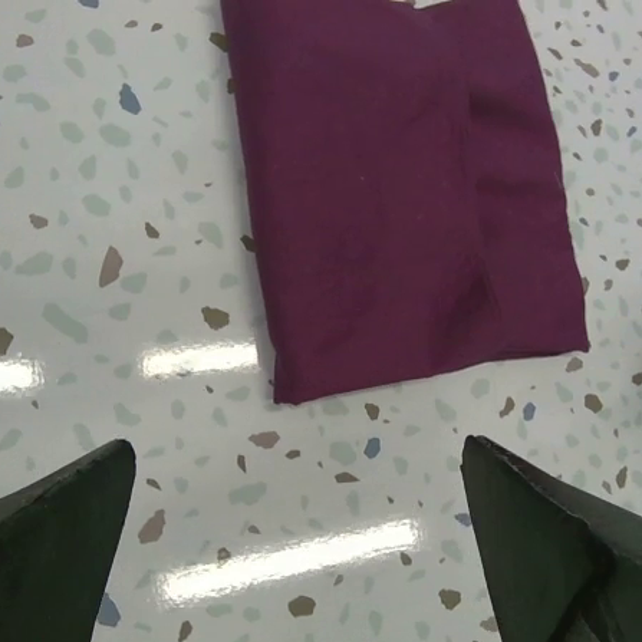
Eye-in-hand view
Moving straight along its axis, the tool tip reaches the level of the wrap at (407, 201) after 10.6 inches.
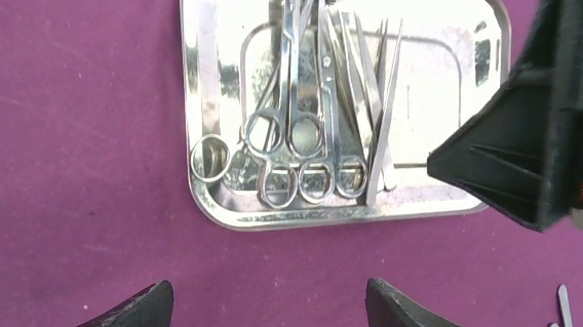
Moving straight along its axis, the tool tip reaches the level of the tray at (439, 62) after 7.9 inches.
